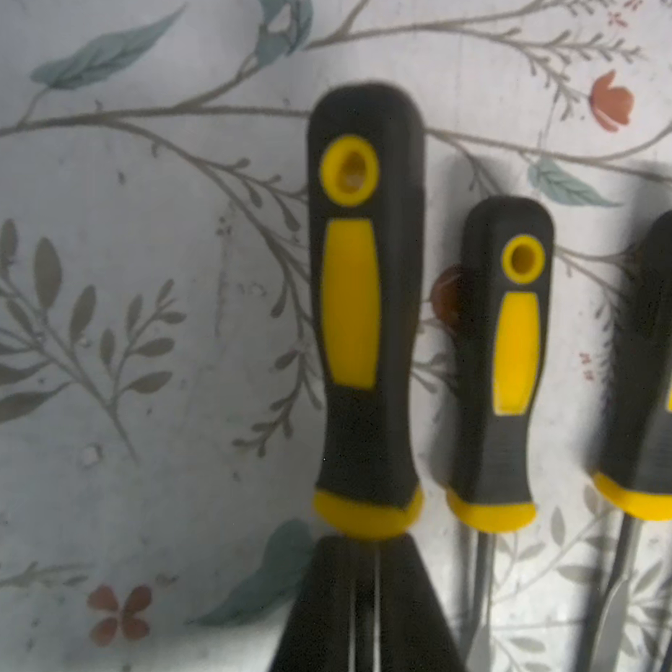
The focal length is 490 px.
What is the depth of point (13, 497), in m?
0.088
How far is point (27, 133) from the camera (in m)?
0.085
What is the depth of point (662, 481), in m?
0.101
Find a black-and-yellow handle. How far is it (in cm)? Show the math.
Pixel: (505, 246)
Endpoints: (456, 361), (541, 367)
Size in pixels = √((541 − 456)² + (367 − 361)²) = 85 px
Real size ≈ 1.6 cm
Distance from the camera = focal length × real size / size in pixels = 490 × 1.6 / 85 = 9.2 cm
